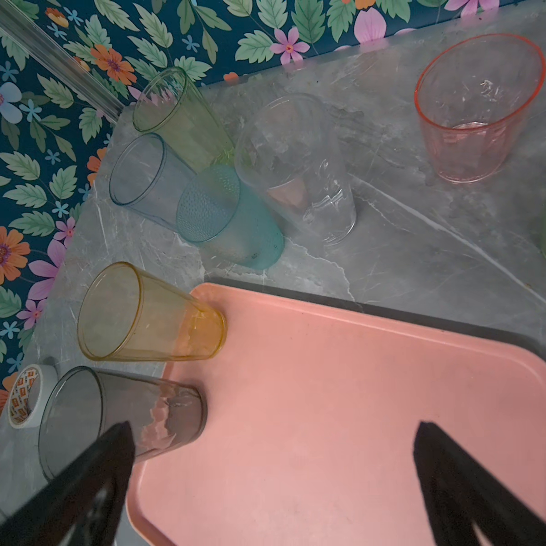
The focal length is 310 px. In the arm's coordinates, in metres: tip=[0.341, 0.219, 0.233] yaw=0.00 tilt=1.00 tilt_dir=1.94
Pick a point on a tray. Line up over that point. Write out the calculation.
Tray: at (322, 383)
Going straight down, the gripper lands at: (388, 422)
Error right in the picture ≈ -0.056 m
Error up in the picture ≈ 0.032 m
Picture right, in the arm's axes = (cos(yaw), sin(yaw)) = (cos(0.00), sin(0.00)) = (1.000, 0.000)
Picture up, in the arm's axes = (-sin(yaw), cos(yaw)) = (0.000, 1.000)
Move = error right × picture right + error up × picture up = -0.056 × (1.000, 0.000) + 0.032 × (0.000, 1.000) = (-0.056, 0.032) m
New position = tip + move = (0.341, 0.219) + (-0.056, 0.032) = (0.285, 0.251) m
Length of the move = √((-0.056)² + 0.032²) = 0.064 m
Lined up before the move (within 0.02 m)? 0.064 ≥ 0.02, so no
